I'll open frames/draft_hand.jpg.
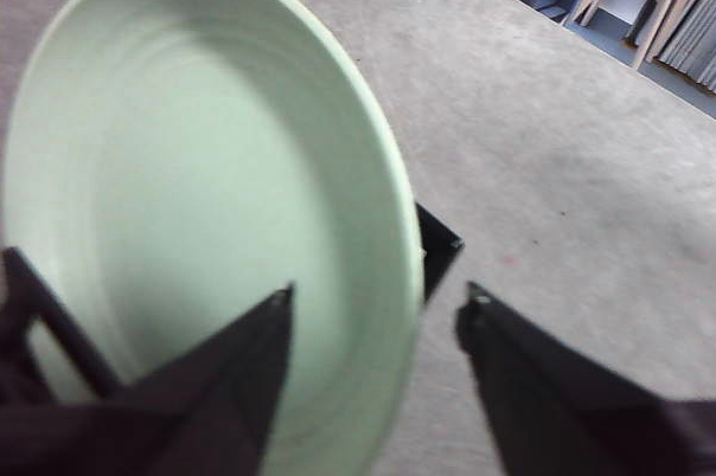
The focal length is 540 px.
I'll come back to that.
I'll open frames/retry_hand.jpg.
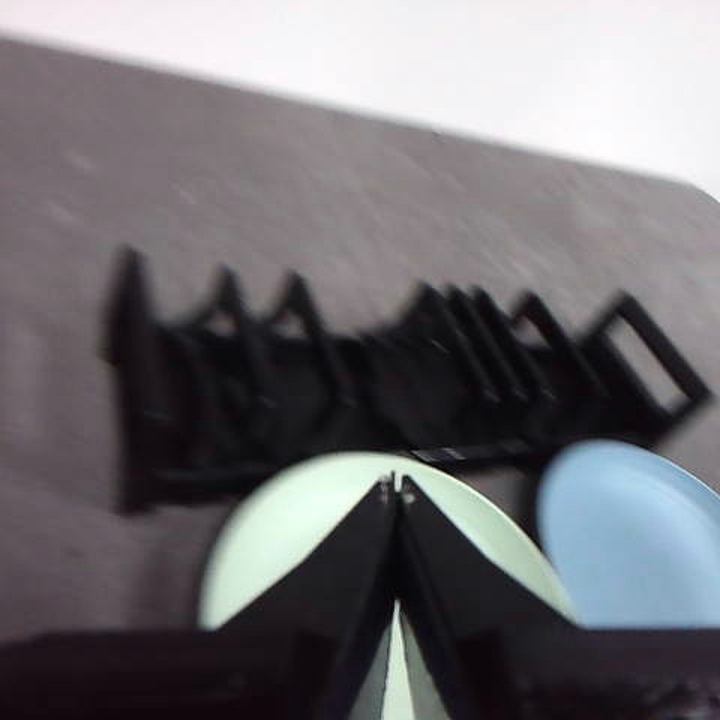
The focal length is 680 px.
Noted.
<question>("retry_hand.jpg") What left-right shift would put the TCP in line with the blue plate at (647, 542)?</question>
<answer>Right: 174 mm</answer>
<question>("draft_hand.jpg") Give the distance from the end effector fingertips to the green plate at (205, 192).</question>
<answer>About 121 mm</answer>
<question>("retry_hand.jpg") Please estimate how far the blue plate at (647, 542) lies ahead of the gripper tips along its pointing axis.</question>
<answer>About 285 mm</answer>
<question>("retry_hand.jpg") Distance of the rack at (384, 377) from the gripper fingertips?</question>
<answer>About 335 mm</answer>
